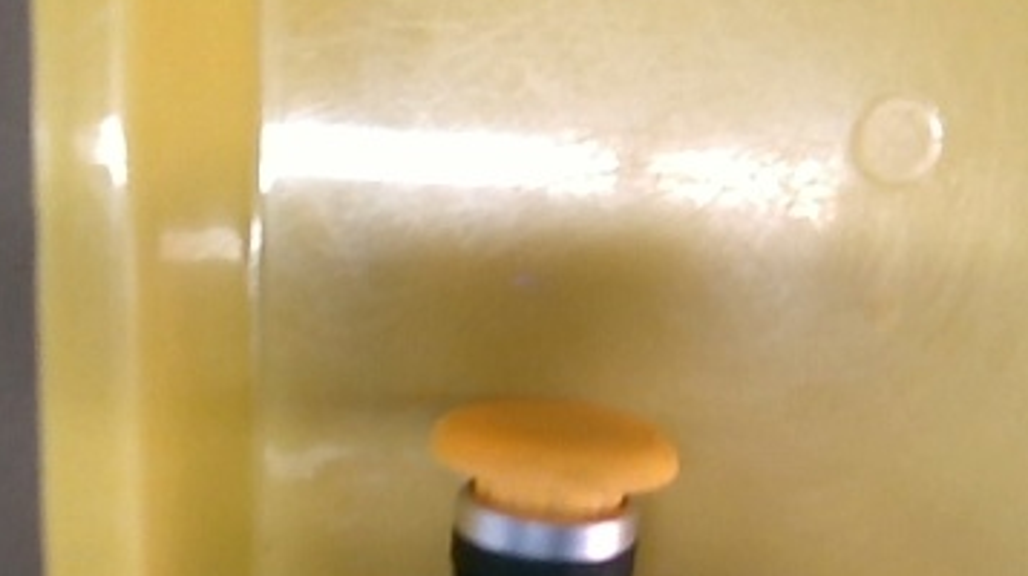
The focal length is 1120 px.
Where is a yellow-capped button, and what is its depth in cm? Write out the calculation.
Pixel: (551, 462)
Opposite edges: (442, 459), (675, 459)
Span in the image = 675 − 442 = 233 px
Physical span ≈ 3.9 cm
Depth = focal length × physical span / span in the image = 1120 × 3.9 / 233 = 18.7 cm
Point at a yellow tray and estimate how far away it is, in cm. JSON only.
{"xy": [954, 102], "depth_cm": 18.9}
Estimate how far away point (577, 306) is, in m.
0.191
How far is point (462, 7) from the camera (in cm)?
18.3
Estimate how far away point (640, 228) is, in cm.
19.0
